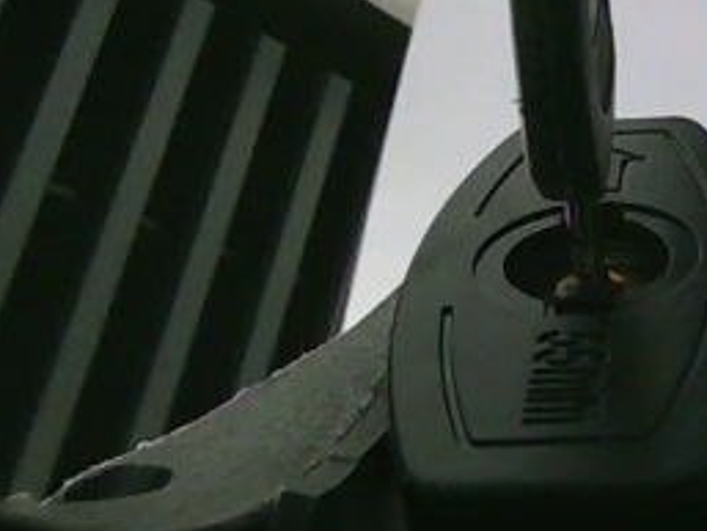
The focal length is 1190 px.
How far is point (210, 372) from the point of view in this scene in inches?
79.17

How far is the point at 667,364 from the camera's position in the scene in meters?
0.092

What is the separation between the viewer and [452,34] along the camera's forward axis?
3.693 ft

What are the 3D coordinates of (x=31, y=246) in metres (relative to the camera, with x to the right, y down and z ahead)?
(-0.424, -0.034, 1.813)

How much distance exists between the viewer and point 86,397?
188.4 cm

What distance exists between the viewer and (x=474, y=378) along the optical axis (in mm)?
94

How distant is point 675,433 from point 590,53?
3.0cm

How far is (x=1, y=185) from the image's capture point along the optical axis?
1.779m

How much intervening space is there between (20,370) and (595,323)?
5.848ft

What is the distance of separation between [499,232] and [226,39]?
192.4 centimetres

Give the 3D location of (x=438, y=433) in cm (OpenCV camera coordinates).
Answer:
(0.7, 1.2, 9.0)

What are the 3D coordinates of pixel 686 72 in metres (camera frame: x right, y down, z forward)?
(0.271, -0.157, 0.945)

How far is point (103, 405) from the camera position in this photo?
1902mm

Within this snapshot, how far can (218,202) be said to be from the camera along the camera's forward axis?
6.550 feet

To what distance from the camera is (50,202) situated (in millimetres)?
1828
